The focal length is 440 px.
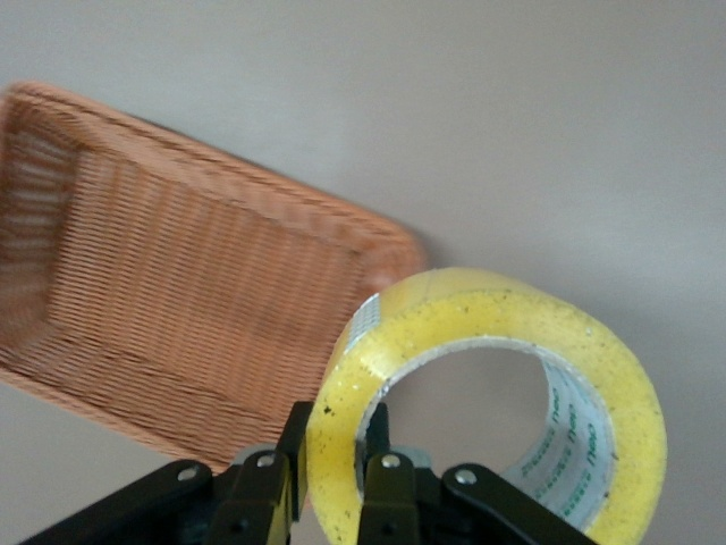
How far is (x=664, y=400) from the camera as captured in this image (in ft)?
1.208

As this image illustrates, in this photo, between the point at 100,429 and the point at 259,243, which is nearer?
the point at 259,243

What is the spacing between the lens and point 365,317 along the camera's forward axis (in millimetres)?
151

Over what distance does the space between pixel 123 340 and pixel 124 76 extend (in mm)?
235

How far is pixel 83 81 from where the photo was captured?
0.379 metres

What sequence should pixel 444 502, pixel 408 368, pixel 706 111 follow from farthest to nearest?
pixel 706 111 → pixel 408 368 → pixel 444 502

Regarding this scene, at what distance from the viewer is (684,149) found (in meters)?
0.336

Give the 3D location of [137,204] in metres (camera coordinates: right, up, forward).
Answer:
(-0.202, 0.064, 0.386)

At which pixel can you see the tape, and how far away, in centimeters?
(489, 397), 38.4 centimeters

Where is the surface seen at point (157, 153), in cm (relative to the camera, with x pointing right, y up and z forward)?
(-16.1, 9.5, 33.5)

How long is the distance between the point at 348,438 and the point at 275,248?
0.870 feet

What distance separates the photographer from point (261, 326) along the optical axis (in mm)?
392

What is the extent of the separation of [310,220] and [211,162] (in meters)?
0.083

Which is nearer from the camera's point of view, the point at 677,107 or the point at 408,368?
the point at 408,368

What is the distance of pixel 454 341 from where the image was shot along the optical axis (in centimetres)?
13.0

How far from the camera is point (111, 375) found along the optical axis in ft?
1.296

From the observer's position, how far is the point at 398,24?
344 mm

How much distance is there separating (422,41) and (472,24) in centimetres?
4.0

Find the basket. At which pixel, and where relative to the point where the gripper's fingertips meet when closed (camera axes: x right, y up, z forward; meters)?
(180, 317), offset (-0.159, 0.026, 0.236)
